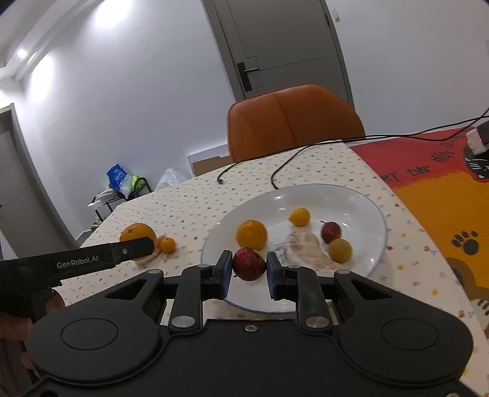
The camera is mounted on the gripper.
> narrower than 6 cm, the small yellow citrus at column 299, row 218?
yep
> Let me check the distance from the plate at column 360, row 219 to the small yellow citrus at column 299, row 218. Give it in cm.
8 cm
